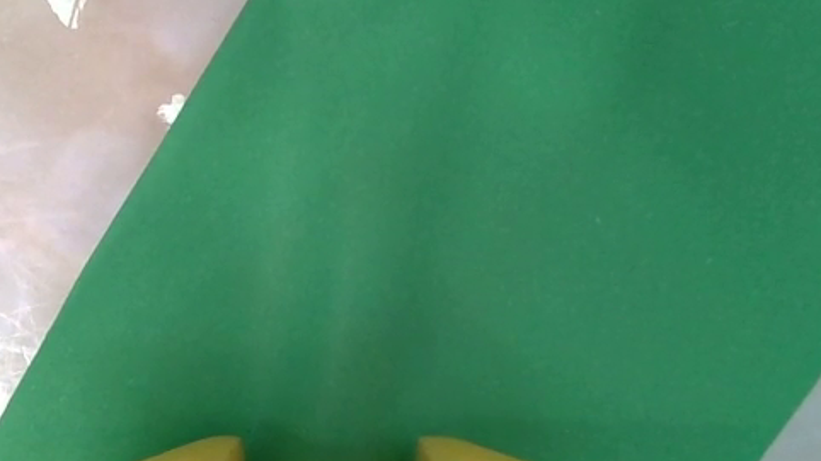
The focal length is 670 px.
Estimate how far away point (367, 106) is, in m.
0.095
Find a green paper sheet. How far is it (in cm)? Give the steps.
Location: (510, 177)
Endpoints: (222, 46), (799, 397)
Span in the image = sqrt((799 - 222)^2 + (397 - 46)^2) = 675 px
Real span: about 9.7 cm
Depth = focal length * real span / span in the image = 670 * 9.7 / 675 = 9.6 cm
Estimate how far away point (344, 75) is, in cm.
9.6
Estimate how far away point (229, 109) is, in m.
0.095
